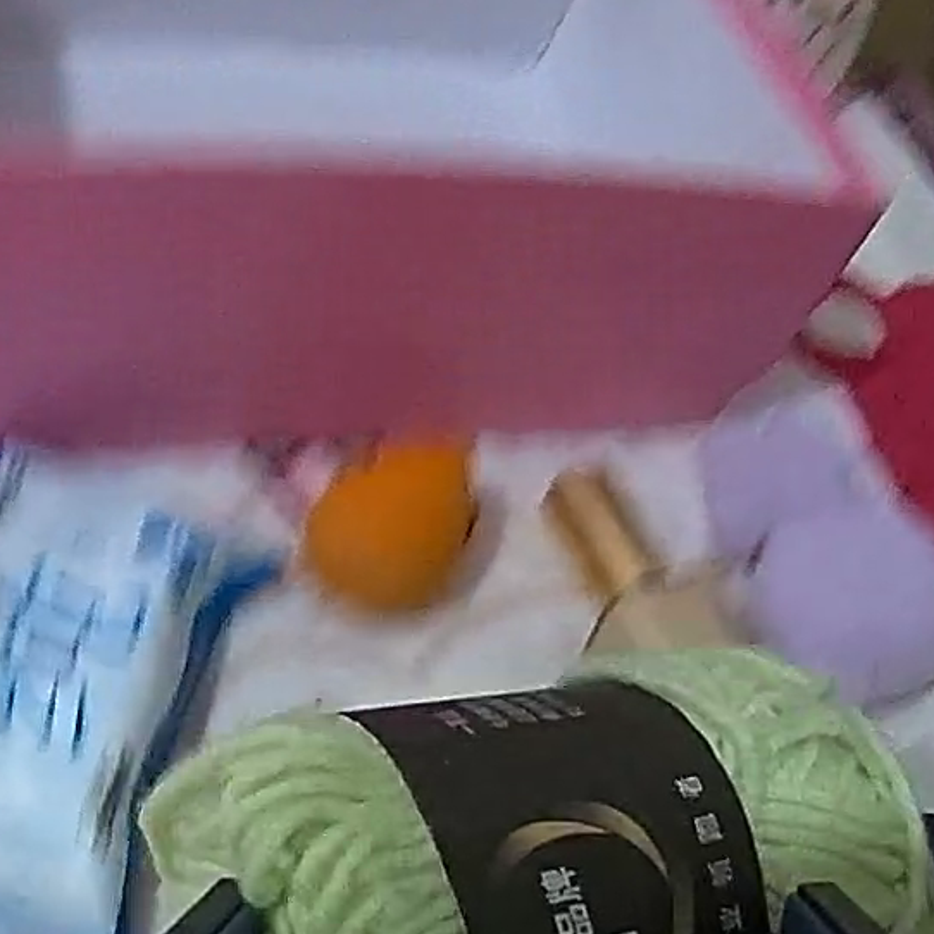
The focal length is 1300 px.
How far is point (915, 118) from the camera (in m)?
0.608
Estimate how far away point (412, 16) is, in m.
0.469
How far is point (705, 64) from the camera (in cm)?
41.7
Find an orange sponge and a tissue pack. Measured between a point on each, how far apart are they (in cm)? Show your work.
Orange sponge: at (397, 528), depth ≈ 33.1 cm
Tissue pack: at (28, 719), depth ≈ 27.8 cm
Difference across the image ≈ 9.3 cm
Depth difference = 33.1 − 27.8 = 5.3 cm
Straight-line distance = √(difference across the image² + depth difference²) = √(9.3² + 5.3²) = 10.7 cm
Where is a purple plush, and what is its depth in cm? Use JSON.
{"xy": [834, 564], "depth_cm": 37.3}
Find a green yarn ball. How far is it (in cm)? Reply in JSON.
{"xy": [559, 924], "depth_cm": 13.8}
